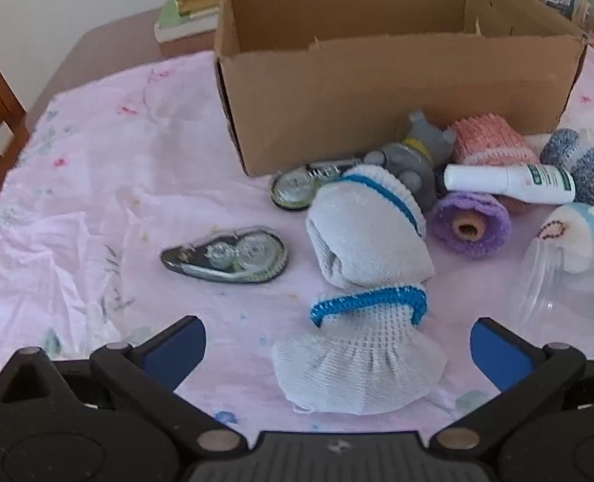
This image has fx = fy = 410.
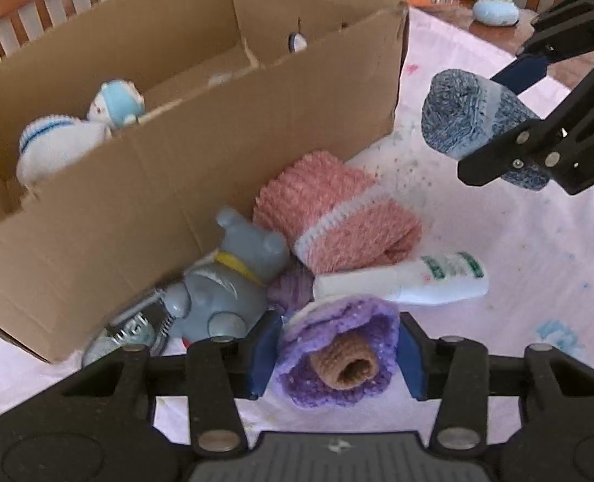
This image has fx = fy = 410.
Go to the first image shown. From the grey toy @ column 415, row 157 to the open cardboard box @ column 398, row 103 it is 47 mm.
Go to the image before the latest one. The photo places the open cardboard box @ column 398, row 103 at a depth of 272 mm.
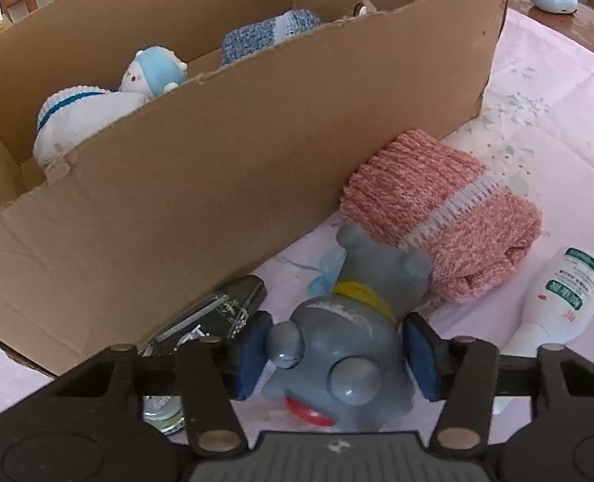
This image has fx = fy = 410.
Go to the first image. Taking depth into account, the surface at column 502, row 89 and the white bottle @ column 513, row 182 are 92 mm apart.
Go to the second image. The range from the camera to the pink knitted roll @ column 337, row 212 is 208 mm.
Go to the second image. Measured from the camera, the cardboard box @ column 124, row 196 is 169 mm away.
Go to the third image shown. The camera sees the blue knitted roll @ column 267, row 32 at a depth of 260 mm.
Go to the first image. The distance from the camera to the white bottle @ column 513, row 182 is 228 mm.
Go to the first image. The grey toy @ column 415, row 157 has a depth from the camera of 255 mm.
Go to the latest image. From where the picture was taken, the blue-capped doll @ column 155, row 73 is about 246 mm away.
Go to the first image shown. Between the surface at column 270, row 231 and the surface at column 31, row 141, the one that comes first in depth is the surface at column 270, row 231.
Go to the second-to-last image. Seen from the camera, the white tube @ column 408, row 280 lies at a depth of 184 mm.
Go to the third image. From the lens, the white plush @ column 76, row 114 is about 219 mm away.
